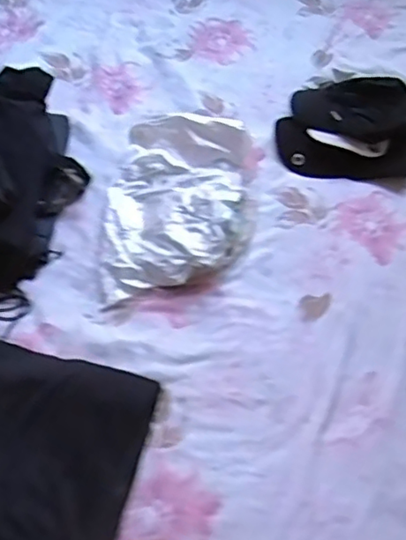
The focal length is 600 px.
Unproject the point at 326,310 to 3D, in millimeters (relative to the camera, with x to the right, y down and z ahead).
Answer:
(206, 66, 992)

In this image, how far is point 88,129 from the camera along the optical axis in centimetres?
120.2

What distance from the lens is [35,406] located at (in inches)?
33.75

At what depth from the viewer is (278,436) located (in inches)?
34.61

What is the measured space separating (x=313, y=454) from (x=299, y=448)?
2.1 cm

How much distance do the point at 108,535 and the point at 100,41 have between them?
102.7cm

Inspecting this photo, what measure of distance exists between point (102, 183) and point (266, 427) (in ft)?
1.721

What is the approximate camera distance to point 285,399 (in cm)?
91.1

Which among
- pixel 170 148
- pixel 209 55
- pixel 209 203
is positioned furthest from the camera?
pixel 209 55

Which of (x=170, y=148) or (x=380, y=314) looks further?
(x=170, y=148)

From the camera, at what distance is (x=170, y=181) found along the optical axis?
3.617ft

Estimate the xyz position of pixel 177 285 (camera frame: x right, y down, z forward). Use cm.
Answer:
(-3.9, 2.4, 100.1)

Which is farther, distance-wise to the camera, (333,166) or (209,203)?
(333,166)

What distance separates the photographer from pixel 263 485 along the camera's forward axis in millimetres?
847

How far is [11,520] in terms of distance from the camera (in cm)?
79.7

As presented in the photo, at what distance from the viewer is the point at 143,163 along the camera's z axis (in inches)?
43.75

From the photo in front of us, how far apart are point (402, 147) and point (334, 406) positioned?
1.824 ft

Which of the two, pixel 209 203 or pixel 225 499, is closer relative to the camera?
pixel 225 499

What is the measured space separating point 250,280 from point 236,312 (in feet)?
0.206

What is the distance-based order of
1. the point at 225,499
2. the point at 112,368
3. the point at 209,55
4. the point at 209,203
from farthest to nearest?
the point at 209,55, the point at 209,203, the point at 112,368, the point at 225,499

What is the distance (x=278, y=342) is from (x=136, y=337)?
224mm

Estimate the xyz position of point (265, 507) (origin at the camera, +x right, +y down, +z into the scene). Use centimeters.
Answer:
(8.7, 31.9, 83.4)

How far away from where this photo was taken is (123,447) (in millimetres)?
845
